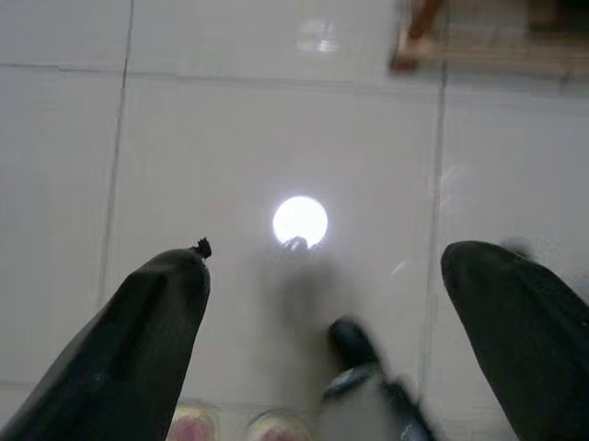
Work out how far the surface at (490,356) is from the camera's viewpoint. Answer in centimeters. Looks like 8 centimeters.
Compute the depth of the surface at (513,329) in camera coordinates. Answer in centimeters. 7 centimeters, roughly.
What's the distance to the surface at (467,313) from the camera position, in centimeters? Somewhere near 9 centimeters.
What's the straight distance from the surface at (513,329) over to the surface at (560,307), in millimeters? Roughly 11 millimeters.
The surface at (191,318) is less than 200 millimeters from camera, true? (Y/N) Y.
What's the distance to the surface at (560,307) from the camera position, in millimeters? Approximately 65 millimeters.
